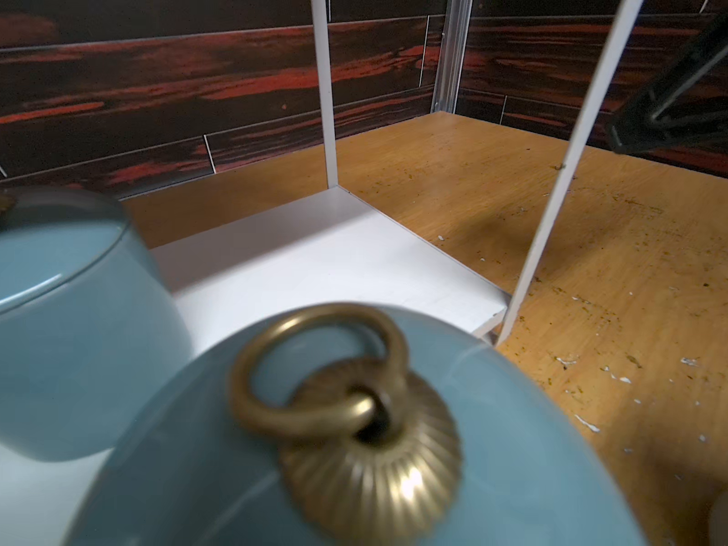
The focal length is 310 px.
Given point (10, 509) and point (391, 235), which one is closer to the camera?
point (10, 509)

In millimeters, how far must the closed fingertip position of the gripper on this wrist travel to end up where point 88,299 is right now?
92

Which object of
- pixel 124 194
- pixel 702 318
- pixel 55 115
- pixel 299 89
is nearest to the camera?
pixel 702 318

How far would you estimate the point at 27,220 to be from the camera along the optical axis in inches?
3.39

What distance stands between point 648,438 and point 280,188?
37.6 cm

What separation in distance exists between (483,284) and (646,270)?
0.571 ft

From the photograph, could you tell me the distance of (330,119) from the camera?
0.271m

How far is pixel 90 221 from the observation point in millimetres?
95

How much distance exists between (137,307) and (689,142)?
0.703 feet

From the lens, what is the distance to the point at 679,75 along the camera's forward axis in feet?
0.396

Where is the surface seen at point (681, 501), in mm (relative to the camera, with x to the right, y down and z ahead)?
(143, 97, 145)

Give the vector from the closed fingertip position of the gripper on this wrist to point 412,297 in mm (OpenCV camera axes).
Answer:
(34, -38, 92)

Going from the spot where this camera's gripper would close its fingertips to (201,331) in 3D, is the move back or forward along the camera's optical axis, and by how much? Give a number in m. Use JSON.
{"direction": "forward", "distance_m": 0.069}

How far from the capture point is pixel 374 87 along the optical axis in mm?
577

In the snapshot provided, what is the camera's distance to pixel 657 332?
0.716ft

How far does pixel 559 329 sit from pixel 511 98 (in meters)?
0.527

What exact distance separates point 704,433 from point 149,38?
0.566 m

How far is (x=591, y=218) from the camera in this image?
0.328 m

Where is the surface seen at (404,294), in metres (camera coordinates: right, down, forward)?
(0.024, 0.013, 0.188)

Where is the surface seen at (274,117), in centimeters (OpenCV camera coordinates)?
(-14.4, -23.1, 48.3)

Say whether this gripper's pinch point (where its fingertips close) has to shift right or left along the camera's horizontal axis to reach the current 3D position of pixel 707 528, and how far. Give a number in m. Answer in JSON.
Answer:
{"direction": "right", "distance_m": 0.152}

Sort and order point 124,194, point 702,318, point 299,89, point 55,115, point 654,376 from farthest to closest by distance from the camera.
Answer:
1. point 299,89
2. point 124,194
3. point 55,115
4. point 702,318
5. point 654,376

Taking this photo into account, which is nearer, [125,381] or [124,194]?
[125,381]

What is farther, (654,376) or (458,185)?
(458,185)

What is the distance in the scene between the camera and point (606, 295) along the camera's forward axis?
0.804 feet

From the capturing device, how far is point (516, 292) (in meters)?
0.175

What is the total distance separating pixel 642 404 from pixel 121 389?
25.7 centimetres
